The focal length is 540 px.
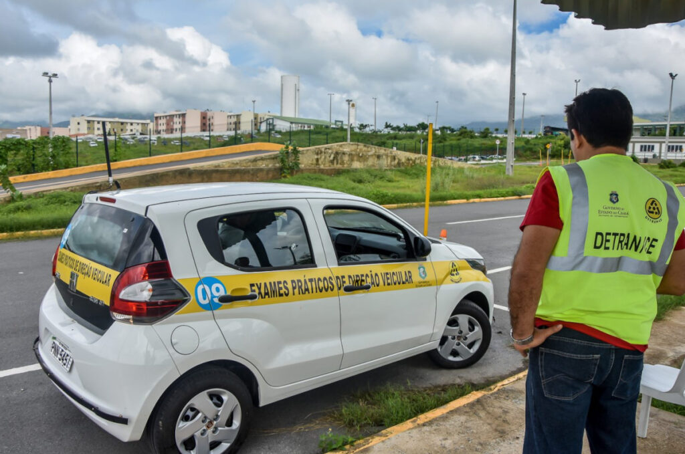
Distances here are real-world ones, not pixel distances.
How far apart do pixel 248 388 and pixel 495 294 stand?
4.90 meters

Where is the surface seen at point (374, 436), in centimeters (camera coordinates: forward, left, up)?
(356, -21, -138)

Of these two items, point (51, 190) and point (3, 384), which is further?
point (51, 190)

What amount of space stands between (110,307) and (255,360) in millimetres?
934

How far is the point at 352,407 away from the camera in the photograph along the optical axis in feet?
13.2

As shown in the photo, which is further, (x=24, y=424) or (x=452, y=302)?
(x=452, y=302)

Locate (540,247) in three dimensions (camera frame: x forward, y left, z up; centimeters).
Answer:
(218, -80, -8)

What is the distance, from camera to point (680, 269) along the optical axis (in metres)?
2.40

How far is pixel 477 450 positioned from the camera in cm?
340

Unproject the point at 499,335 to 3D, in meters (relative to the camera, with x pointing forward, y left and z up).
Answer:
(5.98, -1.74, -1.21)

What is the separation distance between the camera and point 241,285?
341 cm

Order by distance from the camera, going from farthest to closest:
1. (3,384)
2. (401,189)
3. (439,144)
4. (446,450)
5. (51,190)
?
(439,144) > (401,189) > (51,190) > (3,384) > (446,450)

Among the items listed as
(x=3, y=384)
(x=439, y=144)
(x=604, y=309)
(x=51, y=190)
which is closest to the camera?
(x=604, y=309)

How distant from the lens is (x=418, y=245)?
177 inches

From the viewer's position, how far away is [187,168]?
21625mm

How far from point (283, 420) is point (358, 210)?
1.72 m

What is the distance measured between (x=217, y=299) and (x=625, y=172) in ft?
7.56

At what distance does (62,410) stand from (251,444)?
154 cm

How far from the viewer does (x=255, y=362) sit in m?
3.43

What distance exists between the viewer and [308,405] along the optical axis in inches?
169

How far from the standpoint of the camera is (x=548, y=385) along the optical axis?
2.23m

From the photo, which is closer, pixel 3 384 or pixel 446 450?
pixel 446 450

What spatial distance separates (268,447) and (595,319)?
2402 millimetres
